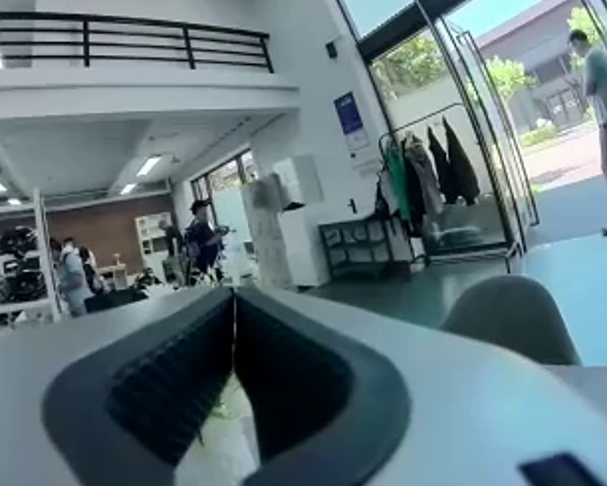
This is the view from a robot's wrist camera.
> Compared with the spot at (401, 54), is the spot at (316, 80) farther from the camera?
yes
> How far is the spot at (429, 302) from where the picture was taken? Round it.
~2.7 meters
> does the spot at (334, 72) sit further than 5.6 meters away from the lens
no
